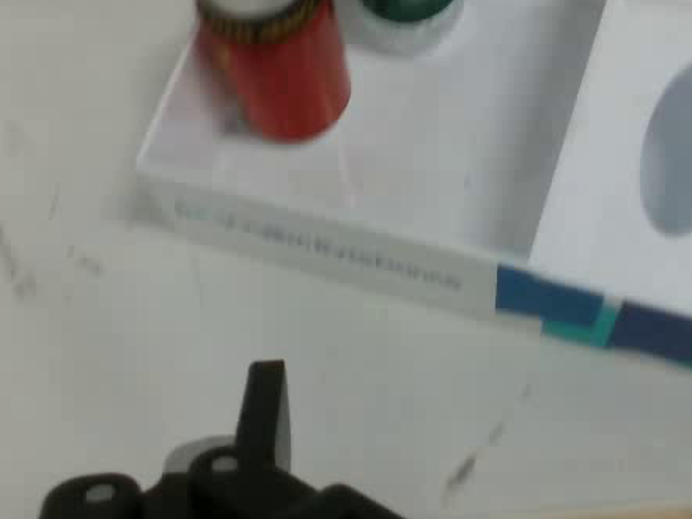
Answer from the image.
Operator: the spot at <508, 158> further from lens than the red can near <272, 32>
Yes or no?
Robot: yes
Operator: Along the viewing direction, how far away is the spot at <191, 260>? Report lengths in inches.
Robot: ~20.1in
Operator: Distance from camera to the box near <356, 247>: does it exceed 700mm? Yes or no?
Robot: no
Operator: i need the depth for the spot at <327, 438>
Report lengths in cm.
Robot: ~47.0cm
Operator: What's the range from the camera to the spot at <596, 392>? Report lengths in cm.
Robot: ~46.6cm
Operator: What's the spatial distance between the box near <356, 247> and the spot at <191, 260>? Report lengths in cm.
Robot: ~10.6cm
